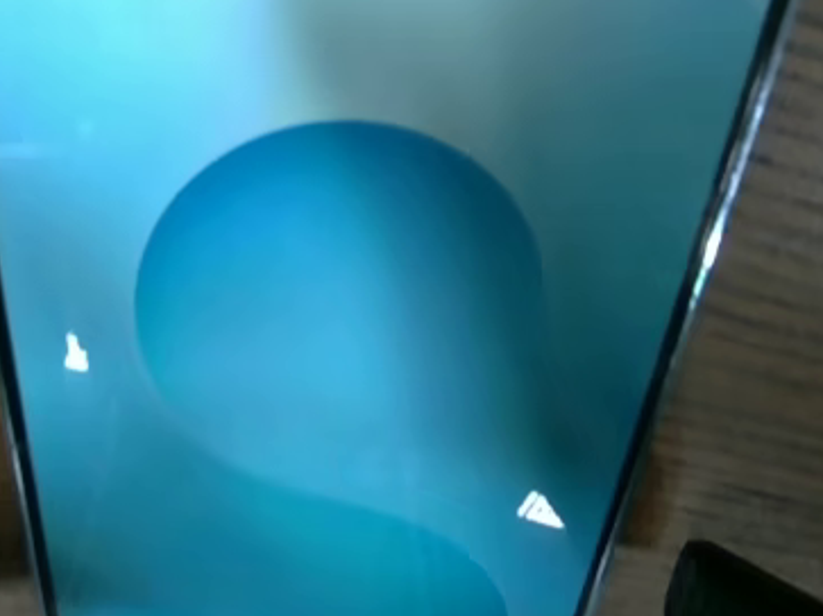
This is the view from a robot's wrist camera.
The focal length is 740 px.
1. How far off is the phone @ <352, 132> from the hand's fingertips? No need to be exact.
6 cm
